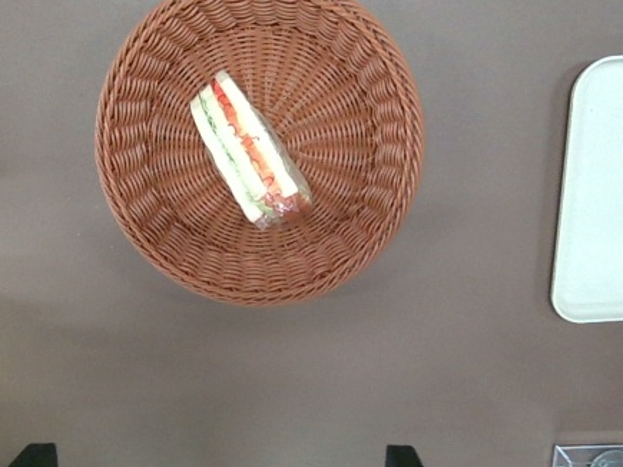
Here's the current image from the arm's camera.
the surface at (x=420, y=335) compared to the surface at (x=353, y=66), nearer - The surface at (x=353, y=66)
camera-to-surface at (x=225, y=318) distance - 594 mm
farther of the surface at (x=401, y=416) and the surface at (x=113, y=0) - The surface at (x=401, y=416)
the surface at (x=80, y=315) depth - 584 mm
